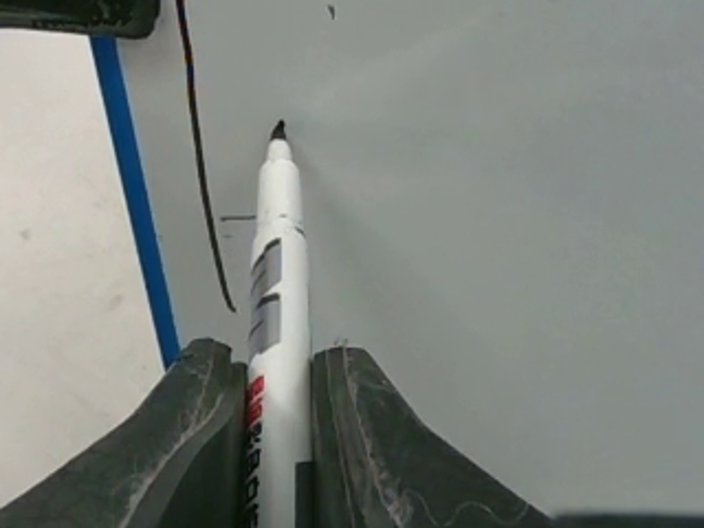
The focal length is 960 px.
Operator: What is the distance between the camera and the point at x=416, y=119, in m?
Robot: 0.188
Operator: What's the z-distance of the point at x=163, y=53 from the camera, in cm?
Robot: 19.8
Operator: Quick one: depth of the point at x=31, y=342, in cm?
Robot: 47.5
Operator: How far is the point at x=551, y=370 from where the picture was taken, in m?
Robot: 0.214
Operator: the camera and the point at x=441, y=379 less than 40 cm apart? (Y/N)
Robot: Y
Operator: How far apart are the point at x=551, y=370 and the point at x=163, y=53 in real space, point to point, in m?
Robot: 0.108
